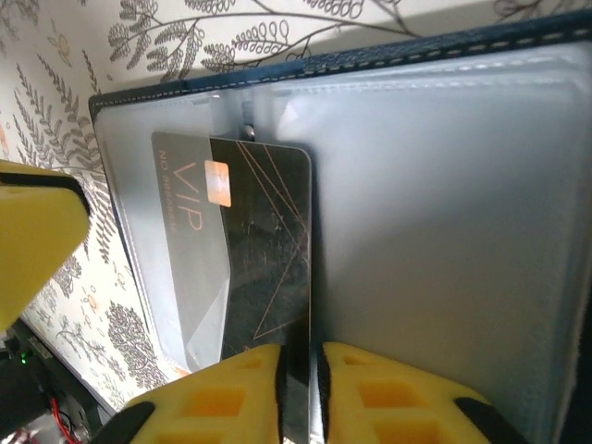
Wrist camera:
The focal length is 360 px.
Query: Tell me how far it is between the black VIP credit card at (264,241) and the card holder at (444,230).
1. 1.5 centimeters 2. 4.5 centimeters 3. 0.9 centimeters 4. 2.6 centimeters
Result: 2.
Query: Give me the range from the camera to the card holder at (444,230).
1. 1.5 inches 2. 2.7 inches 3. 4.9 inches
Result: 2.
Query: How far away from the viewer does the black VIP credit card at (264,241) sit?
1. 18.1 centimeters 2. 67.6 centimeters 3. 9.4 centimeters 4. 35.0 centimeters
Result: 3.
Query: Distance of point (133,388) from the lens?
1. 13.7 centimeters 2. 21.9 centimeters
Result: 2.
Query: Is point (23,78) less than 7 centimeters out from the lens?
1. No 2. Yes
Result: 1.
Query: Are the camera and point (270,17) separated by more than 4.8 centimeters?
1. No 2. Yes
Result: 2.
